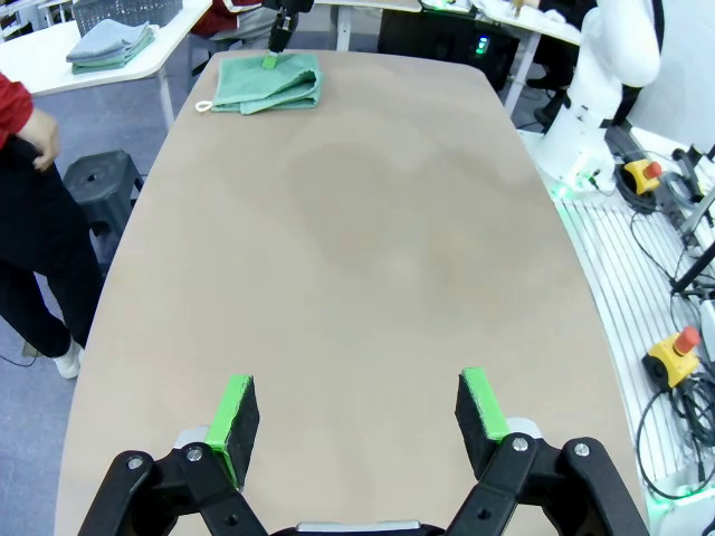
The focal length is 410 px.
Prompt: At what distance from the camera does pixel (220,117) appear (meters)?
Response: 0.613 m.

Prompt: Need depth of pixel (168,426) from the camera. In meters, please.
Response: 0.331 m.

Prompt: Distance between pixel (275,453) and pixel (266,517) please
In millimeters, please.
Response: 59 mm.

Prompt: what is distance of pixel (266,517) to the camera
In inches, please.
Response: 11.7 in.

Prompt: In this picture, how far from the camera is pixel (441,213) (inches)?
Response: 20.6 in.

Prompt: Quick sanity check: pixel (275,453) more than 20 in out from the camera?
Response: No.

